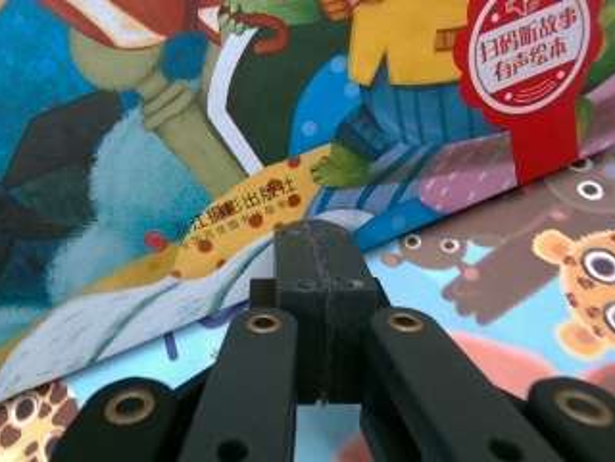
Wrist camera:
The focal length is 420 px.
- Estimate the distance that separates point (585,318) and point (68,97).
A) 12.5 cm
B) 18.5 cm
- A)
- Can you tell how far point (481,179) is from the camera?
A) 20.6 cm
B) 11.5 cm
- B)
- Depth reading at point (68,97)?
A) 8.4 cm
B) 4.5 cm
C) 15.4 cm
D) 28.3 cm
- A)
